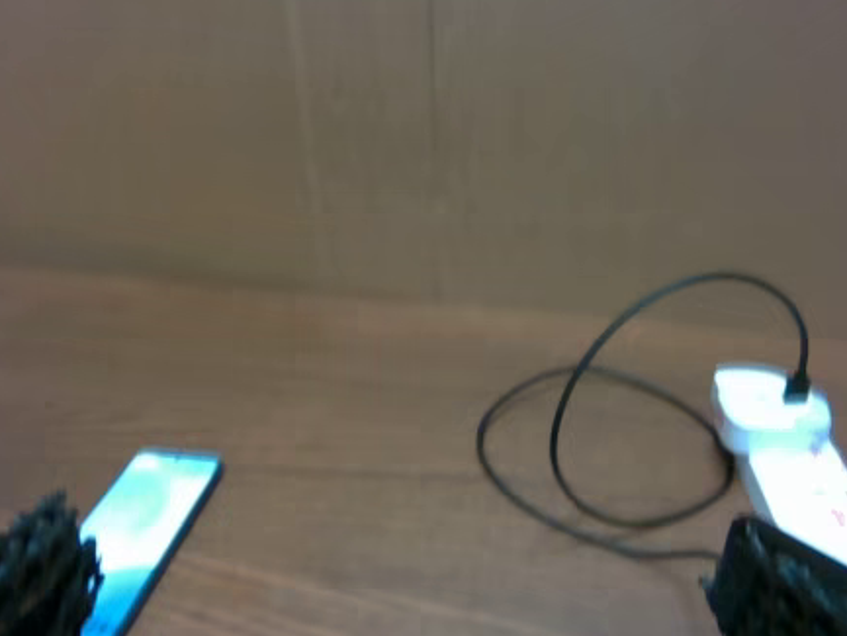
Query: is the gripper right of the phone
1. No
2. Yes
Result: 2
Query: Suppose you drive the end effector forward by 0.38 metres. Would you still come up short of the phone?
1. No
2. Yes
Result: 1
